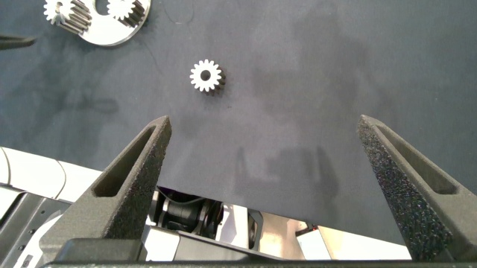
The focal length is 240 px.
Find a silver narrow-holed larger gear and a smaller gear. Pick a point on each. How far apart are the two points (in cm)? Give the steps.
Silver narrow-holed larger gear: pixel (67, 12), depth ≈ 33.0 cm
Smaller gear: pixel (207, 75), depth ≈ 32.0 cm
Offset in the image plane ≈ 21.5 cm
Depth offset = 33.0 - 32.0 = 1.0 cm
Straight-line distance = sqrt(offset in the image plane^2 + depth offset^2) = sqrt(21.5^2 + 1.0^2) = 21.5 cm
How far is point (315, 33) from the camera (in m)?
0.31
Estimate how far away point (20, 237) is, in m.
0.42
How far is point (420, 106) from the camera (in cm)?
28.7
